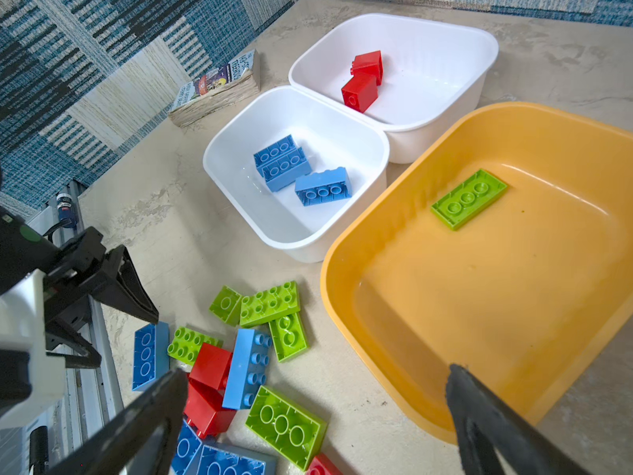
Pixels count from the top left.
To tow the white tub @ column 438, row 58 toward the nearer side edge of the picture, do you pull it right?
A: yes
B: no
A: yes
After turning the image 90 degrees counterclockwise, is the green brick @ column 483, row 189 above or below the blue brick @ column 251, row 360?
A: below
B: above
B: above
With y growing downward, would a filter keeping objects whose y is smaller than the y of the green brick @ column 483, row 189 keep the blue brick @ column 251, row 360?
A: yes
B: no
B: no
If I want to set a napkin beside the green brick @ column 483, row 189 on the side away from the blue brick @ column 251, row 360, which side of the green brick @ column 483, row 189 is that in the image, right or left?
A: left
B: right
B: right
